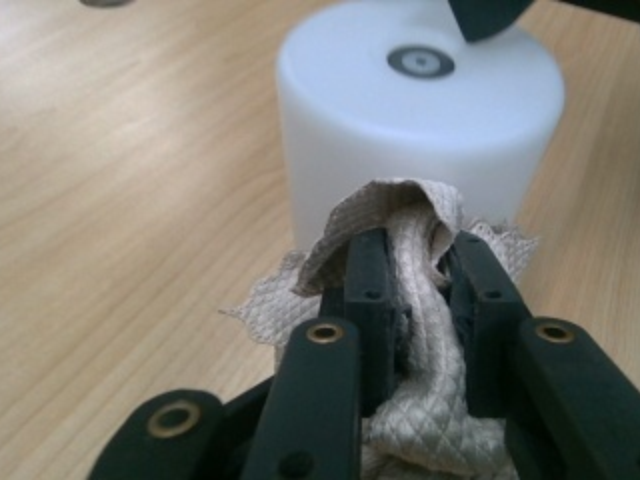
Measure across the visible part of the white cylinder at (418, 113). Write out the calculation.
True span ≈ 7.8 cm
Opposite edges: (283, 130), (563, 95)
Span in the image = √((563 − 283)² + (130 − 95)²) = 282 px
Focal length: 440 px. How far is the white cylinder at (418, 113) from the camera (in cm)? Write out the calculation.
Depth = focal length × true span ÷ span in the image = 440 × 7.8 ÷ 282 = 12.2 cm
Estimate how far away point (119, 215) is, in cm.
23.4
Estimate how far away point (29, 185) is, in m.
0.24
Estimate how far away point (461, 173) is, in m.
0.11
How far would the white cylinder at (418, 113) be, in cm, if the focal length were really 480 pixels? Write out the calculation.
Depth = focal length × true span ÷ span in the image = 480 × 7.8 ÷ 282 = 13.3 cm
